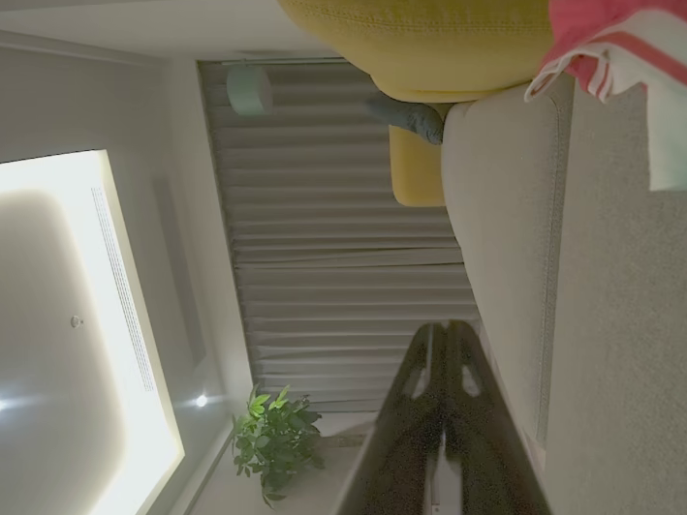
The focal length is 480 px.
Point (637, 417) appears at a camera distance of 0.23 m.
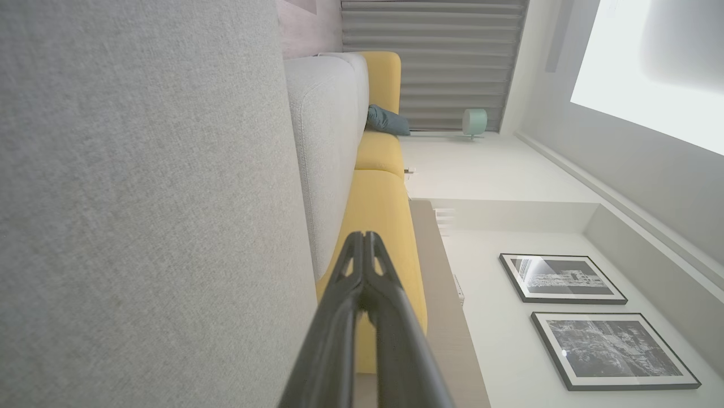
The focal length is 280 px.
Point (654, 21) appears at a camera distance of 1.64 m.
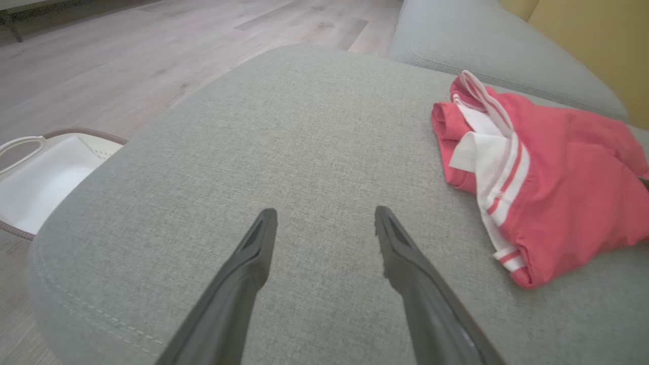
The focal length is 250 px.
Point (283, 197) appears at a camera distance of 0.18 m.
